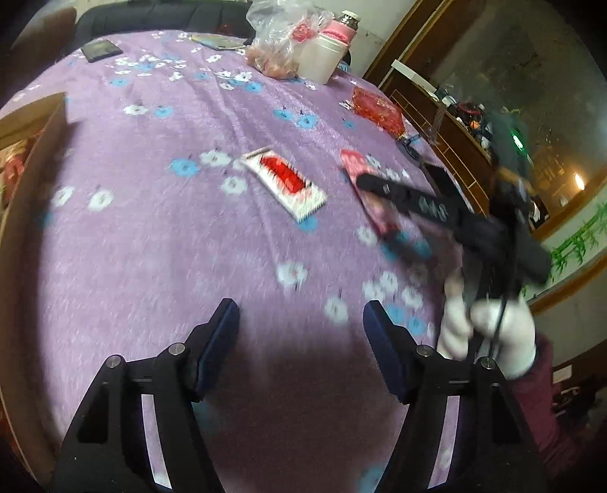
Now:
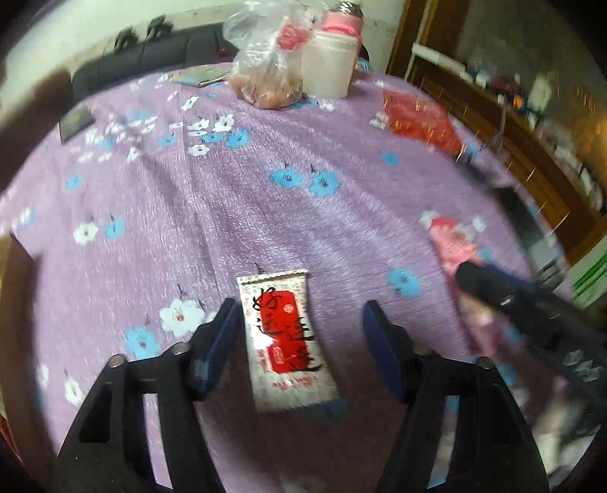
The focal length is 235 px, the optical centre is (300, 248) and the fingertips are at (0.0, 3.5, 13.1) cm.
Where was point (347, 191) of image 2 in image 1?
[321, 126]
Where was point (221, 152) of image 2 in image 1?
[242, 91]
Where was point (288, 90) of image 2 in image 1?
[289, 68]
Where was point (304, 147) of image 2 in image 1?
[297, 100]
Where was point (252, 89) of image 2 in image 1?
[264, 60]
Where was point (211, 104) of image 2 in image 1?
[232, 63]
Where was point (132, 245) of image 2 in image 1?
[180, 120]
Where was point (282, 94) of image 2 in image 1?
[283, 70]
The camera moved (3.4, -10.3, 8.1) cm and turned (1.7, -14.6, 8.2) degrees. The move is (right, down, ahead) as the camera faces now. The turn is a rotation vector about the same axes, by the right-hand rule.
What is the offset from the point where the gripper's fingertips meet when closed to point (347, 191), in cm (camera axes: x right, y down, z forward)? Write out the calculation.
In image 1: (321, 126)
Lens distortion: too large to triangulate
Depth: about 16.4 cm
Right of the camera: about 3.4 cm
Down from the camera: about -4.1 cm
Offset = (right, down, depth) - fingertips = (3.4, -4.1, 16.4) - (0.0, 3.5, 13.1) = (3.4, -7.6, 3.3) cm
Would the fingertips close on that exact spot? no
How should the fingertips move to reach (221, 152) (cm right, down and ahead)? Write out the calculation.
In image 1: (242, 91)
Lens distortion: too large to triangulate
Depth: about 19.1 cm
Right of the camera: about -7.2 cm
Down from the camera: about -8.6 cm
Offset = (right, down, depth) - fingertips = (-7.2, -8.6, 19.1) - (0.0, 3.5, 13.1) = (-7.2, -12.1, 6.0) cm
Would the fingertips close on that exact spot? no
